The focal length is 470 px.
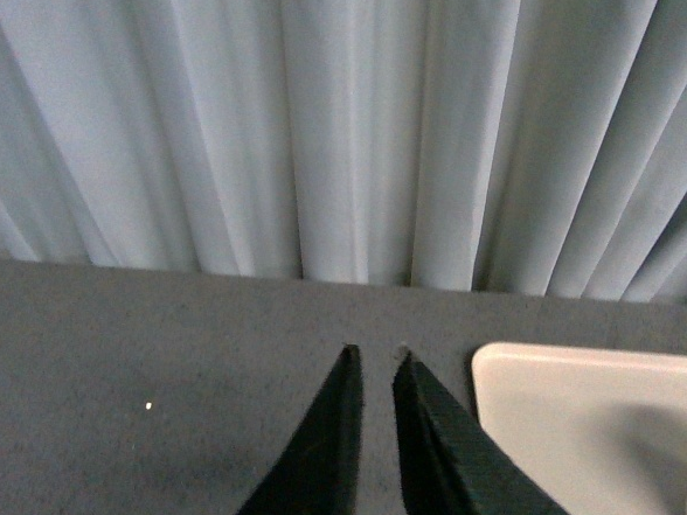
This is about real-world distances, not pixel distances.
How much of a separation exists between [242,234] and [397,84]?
24.0 cm

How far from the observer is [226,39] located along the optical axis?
419 millimetres

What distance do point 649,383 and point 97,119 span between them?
1.956 feet

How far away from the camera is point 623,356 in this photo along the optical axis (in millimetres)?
454

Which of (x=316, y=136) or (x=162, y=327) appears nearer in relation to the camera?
(x=316, y=136)

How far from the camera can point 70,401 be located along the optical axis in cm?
40.6

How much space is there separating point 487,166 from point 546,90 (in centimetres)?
8.1

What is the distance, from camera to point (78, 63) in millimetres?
431

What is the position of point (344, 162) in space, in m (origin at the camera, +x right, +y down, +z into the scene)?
(0.000, -0.093, 0.460)

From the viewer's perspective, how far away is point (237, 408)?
0.40m

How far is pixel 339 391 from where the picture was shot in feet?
0.27

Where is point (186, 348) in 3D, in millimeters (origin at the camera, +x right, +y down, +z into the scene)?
(-160, 93, 469)

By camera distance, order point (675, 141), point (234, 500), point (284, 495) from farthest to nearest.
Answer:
point (675, 141) > point (234, 500) > point (284, 495)

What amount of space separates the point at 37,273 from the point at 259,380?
354mm

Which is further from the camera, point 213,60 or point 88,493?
point 213,60

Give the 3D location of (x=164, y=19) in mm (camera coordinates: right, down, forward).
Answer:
(-149, -198, 383)

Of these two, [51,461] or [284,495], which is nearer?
[284,495]

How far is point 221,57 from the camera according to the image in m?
0.42

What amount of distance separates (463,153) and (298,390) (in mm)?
266

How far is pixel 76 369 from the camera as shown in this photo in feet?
1.44

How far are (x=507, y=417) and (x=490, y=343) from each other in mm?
79

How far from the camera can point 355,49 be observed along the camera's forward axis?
1.306 feet

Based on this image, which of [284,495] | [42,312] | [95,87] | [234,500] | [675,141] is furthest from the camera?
[42,312]
